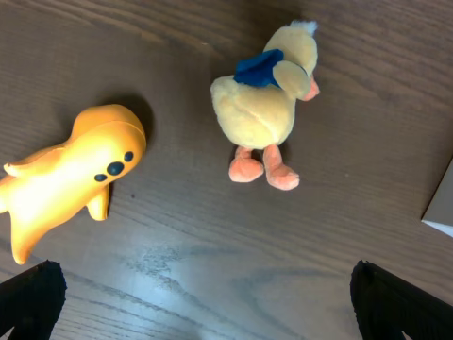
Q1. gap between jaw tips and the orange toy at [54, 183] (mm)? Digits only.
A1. 187

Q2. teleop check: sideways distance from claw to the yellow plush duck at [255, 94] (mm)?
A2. right 41

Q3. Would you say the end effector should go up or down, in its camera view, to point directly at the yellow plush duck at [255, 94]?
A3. up

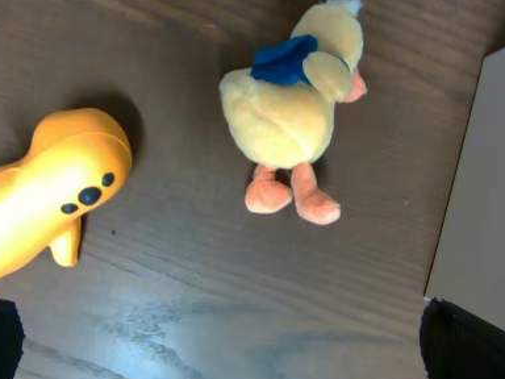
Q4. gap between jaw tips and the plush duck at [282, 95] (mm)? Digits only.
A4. 181

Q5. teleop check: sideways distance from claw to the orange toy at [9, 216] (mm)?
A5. left 118

